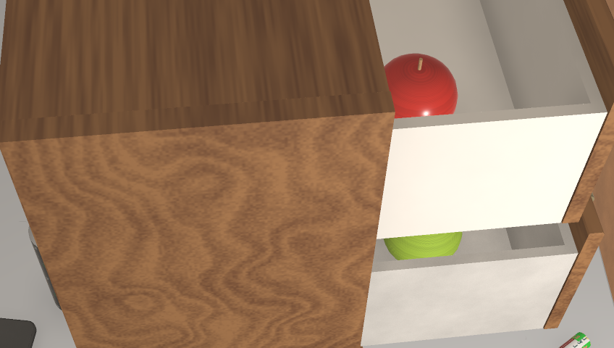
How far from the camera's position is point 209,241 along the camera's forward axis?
1.953 feet

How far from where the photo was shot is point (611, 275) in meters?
1.530

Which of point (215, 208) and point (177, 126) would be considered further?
point (215, 208)

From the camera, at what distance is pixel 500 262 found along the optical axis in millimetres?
710

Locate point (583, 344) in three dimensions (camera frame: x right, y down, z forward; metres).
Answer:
(0.283, 0.174, 0.981)

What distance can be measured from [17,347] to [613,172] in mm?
961

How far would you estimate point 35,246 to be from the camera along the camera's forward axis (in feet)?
2.977

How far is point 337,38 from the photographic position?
1.793 feet

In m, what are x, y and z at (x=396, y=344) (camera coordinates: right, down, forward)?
(0.093, 0.176, 0.996)

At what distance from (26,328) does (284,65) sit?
1.888ft

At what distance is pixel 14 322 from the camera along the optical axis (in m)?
0.991

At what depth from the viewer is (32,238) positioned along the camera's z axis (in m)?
0.907

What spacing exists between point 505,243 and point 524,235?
45 mm

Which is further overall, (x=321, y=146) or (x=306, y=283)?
(x=306, y=283)

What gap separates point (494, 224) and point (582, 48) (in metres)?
0.136

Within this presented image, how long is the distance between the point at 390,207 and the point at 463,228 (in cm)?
6.3

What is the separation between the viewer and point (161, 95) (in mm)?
519

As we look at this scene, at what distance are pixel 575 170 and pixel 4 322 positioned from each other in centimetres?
63.0

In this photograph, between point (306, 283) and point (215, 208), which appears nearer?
point (215, 208)

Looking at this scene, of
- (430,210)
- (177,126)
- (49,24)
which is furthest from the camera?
(430,210)

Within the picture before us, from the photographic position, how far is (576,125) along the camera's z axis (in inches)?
23.01

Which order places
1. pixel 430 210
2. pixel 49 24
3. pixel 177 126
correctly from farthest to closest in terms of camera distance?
pixel 430 210 → pixel 49 24 → pixel 177 126

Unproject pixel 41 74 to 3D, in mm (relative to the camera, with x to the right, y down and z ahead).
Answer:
(-145, -55, 526)
